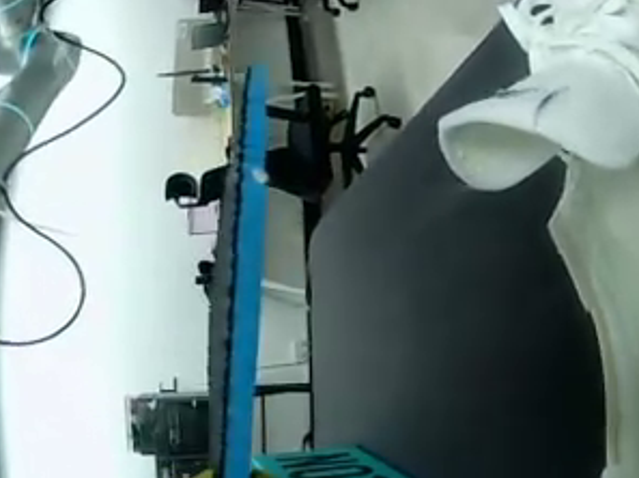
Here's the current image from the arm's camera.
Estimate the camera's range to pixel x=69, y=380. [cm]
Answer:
About 260.2 centimetres
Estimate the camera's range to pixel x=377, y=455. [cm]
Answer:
About 55.4 centimetres
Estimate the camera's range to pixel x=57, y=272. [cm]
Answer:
About 274.9 centimetres
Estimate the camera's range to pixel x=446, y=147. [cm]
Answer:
About 14.4 centimetres
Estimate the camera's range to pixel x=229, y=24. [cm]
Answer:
About 301.8 centimetres
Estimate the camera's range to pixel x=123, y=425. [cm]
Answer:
About 262.4 centimetres
